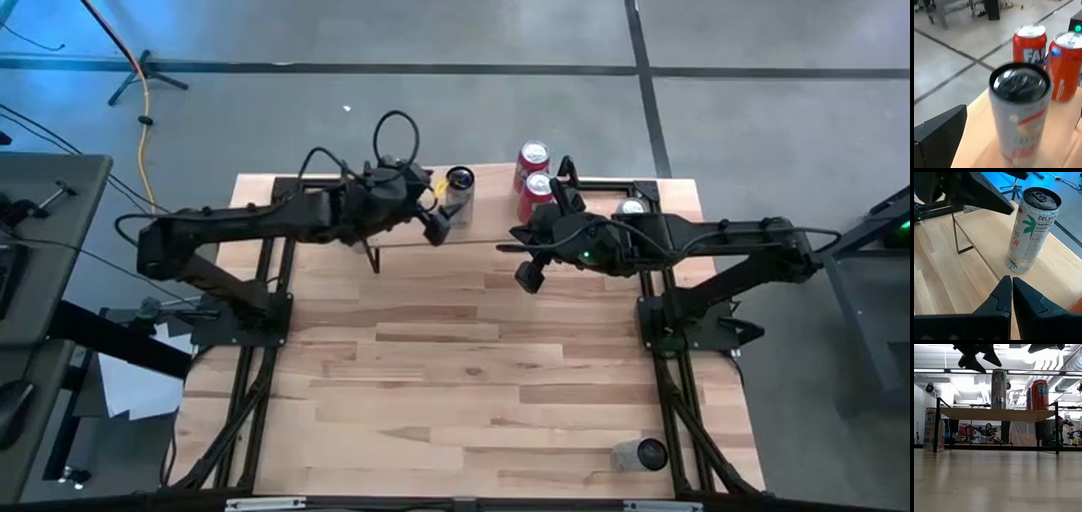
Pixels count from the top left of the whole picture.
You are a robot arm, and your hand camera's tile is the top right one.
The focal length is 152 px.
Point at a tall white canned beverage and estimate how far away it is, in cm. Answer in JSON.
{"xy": [1020, 112], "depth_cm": 12.0}
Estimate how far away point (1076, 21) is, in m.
1.805
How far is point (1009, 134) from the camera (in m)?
0.147
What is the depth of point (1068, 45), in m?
0.231
